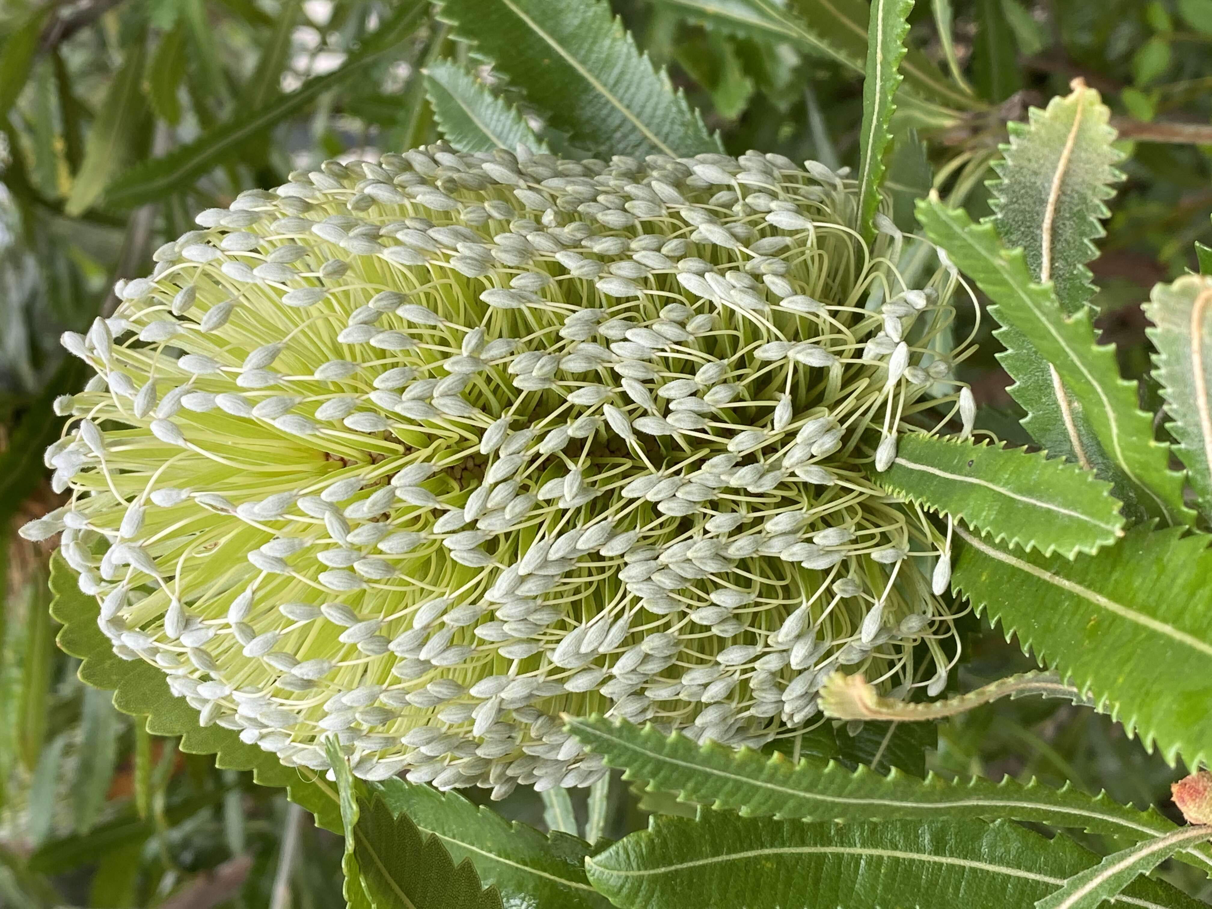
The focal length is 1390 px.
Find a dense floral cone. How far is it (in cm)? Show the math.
Pixel: (512, 458)
Opposite edges: (24, 531), (970, 414)
Size in the image = sqrt((970 - 24)^2 + (531 - 414)^2) = 953 px
Physical size ≈ 13.6 cm
Distance = focal length * physical size / size in the image = 1390 * 13.6 / 953 = 19.8 cm
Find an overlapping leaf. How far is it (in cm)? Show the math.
Pixel: (1054, 249)
Opposite edges: (1054, 452), (1076, 81)
Size in the image = sqrt((1076 - 1054)^2 + (452 - 81)^2) = 372 px
Physical size ≈ 4.7 cm
Distance = focal length * physical size / size in the image = 1390 * 4.7 / 372 = 17.6 cm
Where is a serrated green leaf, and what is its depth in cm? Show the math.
Pixel: (1066, 360)
Opposite edges: (935, 195), (1192, 520)
Size in the image = sqrt((1192 - 935)^2 + (520 - 195)^2) = 414 px
Physical size ≈ 4.8 cm
Distance = focal length * physical size / size in the image = 1390 * 4.8 / 414 = 16.1 cm
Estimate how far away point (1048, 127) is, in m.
0.168
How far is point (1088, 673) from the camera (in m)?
0.168
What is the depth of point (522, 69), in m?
0.241
